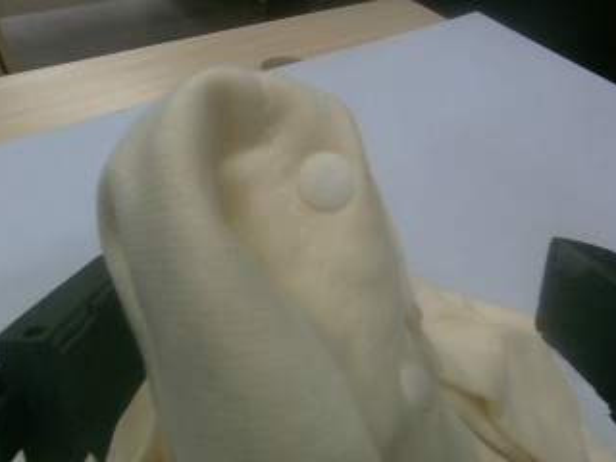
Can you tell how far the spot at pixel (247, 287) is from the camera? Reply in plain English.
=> Judging by eye, the spot at pixel (247, 287) is 5.3 centimetres from the camera.
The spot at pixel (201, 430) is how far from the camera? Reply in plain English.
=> The spot at pixel (201, 430) has a depth from the camera of 5.5 centimetres.
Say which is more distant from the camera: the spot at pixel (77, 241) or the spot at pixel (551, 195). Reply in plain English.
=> When the spot at pixel (77, 241) and the spot at pixel (551, 195) are compared by camera distance, the farther is the spot at pixel (551, 195).
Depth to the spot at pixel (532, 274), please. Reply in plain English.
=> Looking through the camera, the spot at pixel (532, 274) is about 22.1 centimetres away.
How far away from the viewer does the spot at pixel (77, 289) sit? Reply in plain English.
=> Judging by eye, the spot at pixel (77, 289) is 7.1 centimetres from the camera.
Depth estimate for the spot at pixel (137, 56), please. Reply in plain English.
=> Looking through the camera, the spot at pixel (137, 56) is about 32.9 centimetres away.
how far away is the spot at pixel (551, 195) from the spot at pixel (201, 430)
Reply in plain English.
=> From the spot at pixel (201, 430) to the spot at pixel (551, 195) it is 27.7 centimetres.
